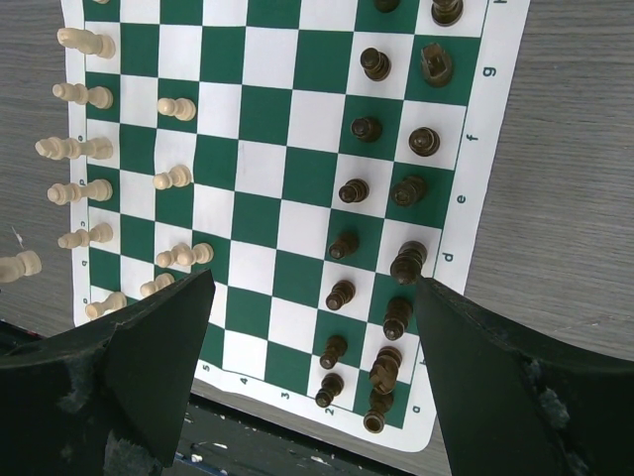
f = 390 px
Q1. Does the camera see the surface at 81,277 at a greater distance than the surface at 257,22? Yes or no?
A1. yes

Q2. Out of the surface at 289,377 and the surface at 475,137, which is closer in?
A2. the surface at 475,137

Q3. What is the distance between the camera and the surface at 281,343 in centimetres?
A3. 29.7 cm

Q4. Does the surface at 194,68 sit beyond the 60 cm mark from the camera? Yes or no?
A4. no

